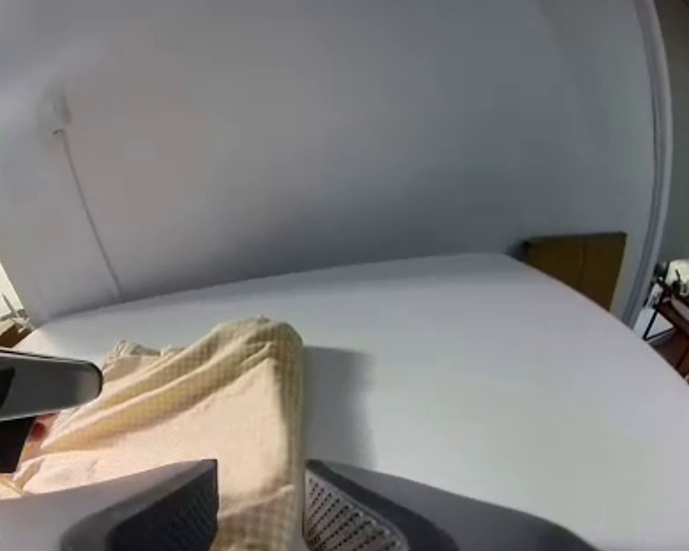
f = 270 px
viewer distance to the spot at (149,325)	38 centimetres
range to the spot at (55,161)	39 centimetres
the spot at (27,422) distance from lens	7 centimetres
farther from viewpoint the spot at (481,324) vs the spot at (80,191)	the spot at (80,191)
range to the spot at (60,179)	41 centimetres
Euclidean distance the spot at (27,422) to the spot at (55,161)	69 centimetres
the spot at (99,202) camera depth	45 centimetres
